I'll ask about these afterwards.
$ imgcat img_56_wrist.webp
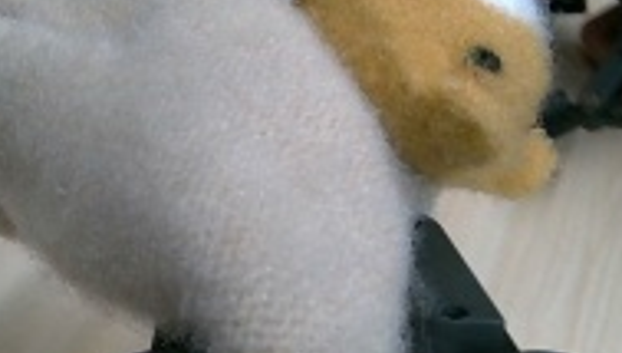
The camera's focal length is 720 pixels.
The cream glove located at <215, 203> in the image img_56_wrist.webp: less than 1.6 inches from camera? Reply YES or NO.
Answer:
NO
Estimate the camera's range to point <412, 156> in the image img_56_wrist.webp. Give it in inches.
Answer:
3.7 inches.
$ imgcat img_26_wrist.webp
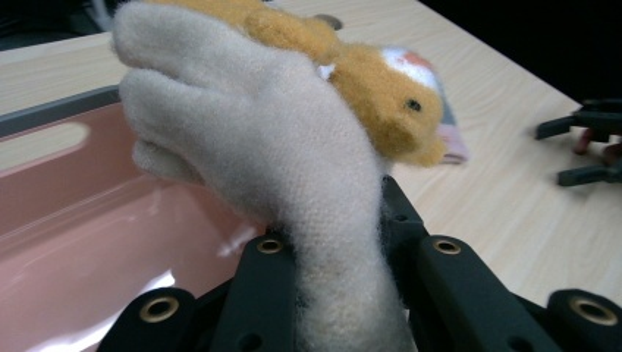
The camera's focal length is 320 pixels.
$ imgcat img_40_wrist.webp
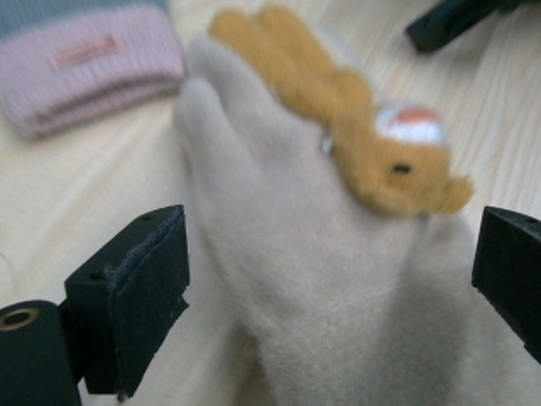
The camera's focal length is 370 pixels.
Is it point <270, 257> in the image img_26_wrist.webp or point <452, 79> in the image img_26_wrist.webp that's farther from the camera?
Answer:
Point <452, 79> in the image img_26_wrist.webp, it's more distant.
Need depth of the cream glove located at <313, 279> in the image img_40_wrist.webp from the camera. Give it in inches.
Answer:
Close to 3.7 inches.
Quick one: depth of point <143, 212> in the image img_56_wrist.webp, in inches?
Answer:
About 3.0 inches.
